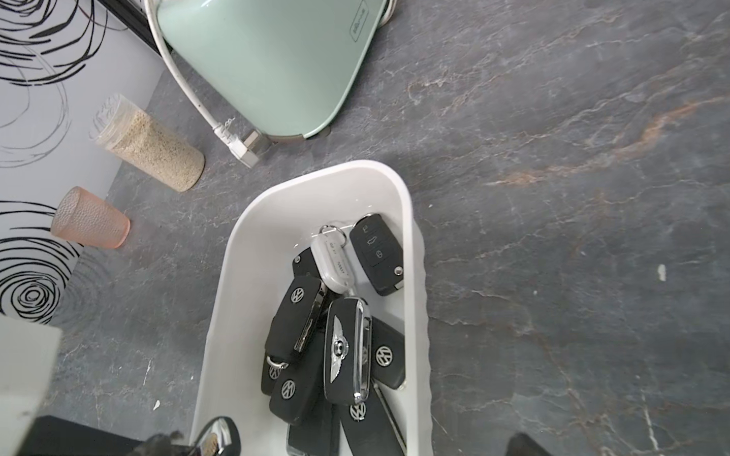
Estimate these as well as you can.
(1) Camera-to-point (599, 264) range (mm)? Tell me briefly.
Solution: Roughly 216 mm from the viewpoint.
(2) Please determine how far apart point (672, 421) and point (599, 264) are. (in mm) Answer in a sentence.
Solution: That's roughly 80 mm.
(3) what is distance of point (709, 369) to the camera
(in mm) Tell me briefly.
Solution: Maybe 178 mm.
